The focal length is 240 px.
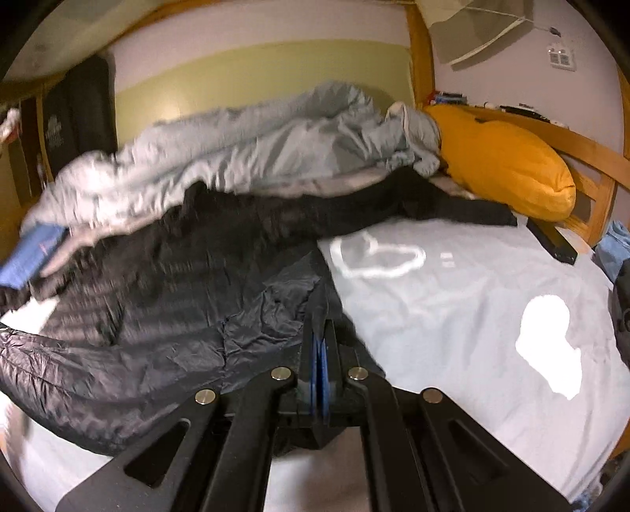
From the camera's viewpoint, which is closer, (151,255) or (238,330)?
(238,330)

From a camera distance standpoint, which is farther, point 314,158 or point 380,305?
point 314,158

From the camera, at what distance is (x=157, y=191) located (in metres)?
0.603

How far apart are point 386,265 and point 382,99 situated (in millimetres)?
1009

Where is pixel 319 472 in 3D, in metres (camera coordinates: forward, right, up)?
(0.119, 0.004, -0.140)

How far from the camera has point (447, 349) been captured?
0.190m

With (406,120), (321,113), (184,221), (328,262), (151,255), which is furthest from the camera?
(321,113)

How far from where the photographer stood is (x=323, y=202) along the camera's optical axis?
0.410 meters

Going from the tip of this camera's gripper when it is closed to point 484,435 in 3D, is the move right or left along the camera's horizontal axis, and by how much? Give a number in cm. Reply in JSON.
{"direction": "right", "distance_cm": 4.7}

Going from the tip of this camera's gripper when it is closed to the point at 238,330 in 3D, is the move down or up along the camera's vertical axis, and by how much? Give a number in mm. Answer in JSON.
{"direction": "down", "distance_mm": 28}

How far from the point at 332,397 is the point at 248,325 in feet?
0.551

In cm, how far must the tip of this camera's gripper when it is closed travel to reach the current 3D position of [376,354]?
10.1

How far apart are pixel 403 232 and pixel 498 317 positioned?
0.678 feet

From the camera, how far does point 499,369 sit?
0.155 metres

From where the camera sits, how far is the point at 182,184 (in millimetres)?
614

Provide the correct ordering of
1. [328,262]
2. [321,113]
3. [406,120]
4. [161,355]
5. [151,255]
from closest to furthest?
1. [161,355]
2. [328,262]
3. [151,255]
4. [406,120]
5. [321,113]

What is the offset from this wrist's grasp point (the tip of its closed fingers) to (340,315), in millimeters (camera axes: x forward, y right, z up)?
(115, 26, -16)

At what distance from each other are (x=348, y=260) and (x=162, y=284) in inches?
10.52

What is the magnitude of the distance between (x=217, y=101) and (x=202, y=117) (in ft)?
0.862

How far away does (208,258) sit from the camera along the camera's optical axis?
34.4cm

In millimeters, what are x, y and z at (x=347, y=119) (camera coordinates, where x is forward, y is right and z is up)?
(740, 118, 507)

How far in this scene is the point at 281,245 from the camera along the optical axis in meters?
0.356

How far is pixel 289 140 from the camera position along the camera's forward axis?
2.080 ft

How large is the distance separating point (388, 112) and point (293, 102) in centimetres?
34.3

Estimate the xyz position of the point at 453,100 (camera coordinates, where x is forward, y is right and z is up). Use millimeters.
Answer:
(713, 583, 677)

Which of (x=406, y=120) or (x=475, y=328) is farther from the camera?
(x=406, y=120)

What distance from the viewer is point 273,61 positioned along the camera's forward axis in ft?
2.446
